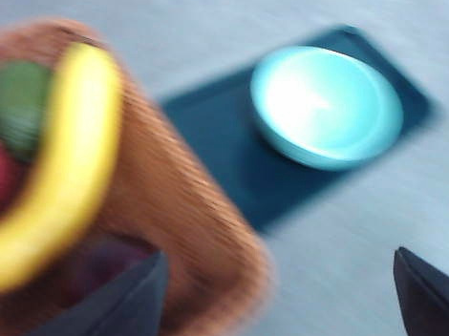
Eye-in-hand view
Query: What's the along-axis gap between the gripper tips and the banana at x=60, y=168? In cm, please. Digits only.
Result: 16.9
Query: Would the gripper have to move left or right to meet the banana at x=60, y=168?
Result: left
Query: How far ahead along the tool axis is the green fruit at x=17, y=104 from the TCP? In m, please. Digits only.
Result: 0.198
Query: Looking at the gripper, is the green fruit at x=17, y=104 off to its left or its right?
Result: left
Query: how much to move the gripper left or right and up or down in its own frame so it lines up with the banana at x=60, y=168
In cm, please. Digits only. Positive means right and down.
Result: -15.1, 3.9
